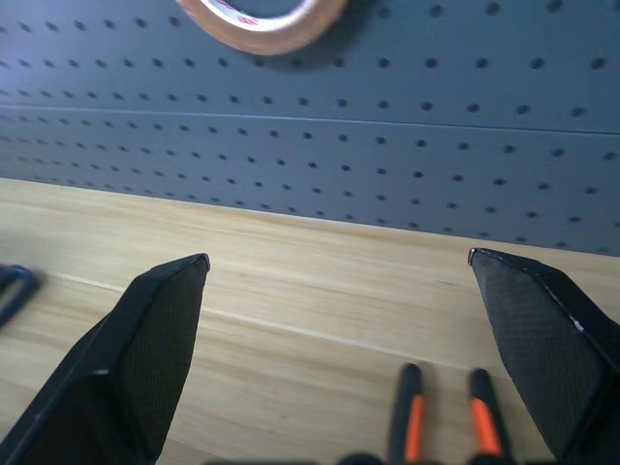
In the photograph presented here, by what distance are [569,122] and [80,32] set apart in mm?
302

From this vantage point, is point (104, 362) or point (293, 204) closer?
point (104, 362)

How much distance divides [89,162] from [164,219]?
9.3 cm

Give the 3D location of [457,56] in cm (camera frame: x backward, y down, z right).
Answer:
(-19.3, -9.0, 7.9)

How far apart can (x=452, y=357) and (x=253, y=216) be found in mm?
189

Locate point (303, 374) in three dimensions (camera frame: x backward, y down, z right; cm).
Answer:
(-23.3, 8.6, 0.0)

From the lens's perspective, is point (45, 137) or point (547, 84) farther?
point (45, 137)

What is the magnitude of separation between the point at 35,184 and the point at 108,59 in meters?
0.225

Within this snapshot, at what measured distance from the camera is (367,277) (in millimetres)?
274

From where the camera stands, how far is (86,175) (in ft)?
1.217

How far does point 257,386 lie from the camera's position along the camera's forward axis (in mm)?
232

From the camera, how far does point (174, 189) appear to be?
345mm

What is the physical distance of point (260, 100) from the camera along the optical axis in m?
0.249

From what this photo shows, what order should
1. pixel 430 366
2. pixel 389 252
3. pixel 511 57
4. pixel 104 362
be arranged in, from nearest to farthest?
pixel 104 362 → pixel 511 57 → pixel 430 366 → pixel 389 252

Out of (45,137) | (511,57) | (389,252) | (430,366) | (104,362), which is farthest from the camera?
(45,137)

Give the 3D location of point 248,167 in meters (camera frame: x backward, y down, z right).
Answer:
(-0.299, -0.051, -0.043)

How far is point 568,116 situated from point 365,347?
0.172 m

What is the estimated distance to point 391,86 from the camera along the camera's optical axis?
215 mm

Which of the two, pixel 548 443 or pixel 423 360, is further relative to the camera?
pixel 423 360

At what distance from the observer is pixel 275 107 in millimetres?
250

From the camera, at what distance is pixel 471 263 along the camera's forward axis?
107mm

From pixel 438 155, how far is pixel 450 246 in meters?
0.077

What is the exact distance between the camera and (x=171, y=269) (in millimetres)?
86
